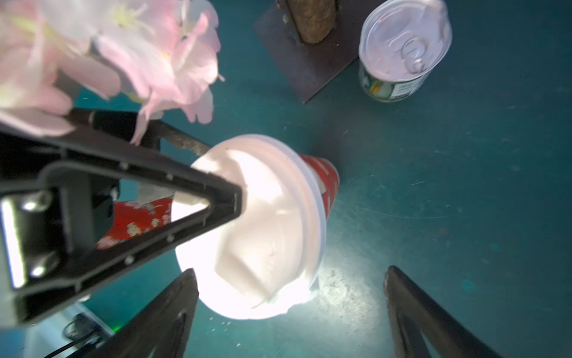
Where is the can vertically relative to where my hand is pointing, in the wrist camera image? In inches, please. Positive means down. -3.8
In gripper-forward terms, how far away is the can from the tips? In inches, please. 5.8
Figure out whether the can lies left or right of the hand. right
